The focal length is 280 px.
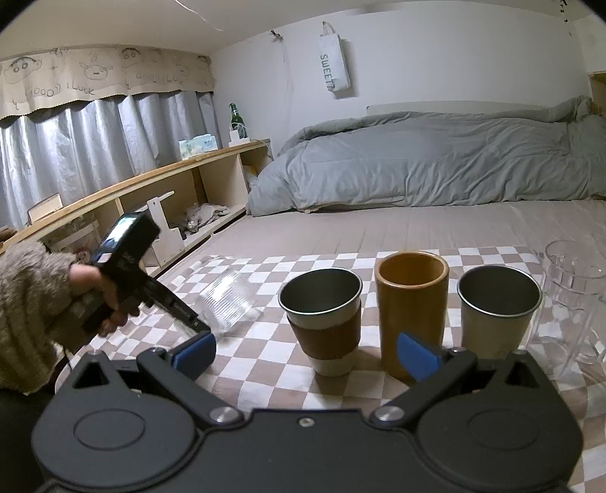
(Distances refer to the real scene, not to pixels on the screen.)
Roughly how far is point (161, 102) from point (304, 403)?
1465 mm

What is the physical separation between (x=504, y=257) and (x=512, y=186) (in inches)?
26.60

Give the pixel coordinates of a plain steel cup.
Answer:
(497,307)

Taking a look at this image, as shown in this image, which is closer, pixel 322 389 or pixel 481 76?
pixel 322 389

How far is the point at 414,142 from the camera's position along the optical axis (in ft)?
3.419

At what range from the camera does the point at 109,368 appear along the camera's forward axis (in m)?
0.065

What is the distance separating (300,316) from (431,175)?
3.086ft

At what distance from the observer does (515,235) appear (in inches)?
25.25

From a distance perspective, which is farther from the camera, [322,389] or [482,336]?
[322,389]

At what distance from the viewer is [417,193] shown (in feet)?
3.277

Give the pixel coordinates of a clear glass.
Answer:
(568, 303)

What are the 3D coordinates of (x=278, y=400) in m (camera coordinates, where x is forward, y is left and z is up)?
(0.286, 0.034, -0.152)

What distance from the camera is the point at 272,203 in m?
1.164

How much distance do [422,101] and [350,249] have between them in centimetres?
97.3

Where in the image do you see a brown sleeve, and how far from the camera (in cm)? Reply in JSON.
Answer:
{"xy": [327, 339], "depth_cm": 26.5}

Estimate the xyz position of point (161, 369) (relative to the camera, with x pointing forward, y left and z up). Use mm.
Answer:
(71, 44, -32)

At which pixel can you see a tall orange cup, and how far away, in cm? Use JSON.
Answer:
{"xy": [410, 307], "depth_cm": 23.0}

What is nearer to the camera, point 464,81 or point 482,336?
point 482,336

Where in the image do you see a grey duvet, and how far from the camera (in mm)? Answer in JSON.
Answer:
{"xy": [435, 162], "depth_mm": 970}

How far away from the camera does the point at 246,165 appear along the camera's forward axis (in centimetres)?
154.8

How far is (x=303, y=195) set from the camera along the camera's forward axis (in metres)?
1.126

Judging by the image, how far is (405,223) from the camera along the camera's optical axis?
88.8 centimetres
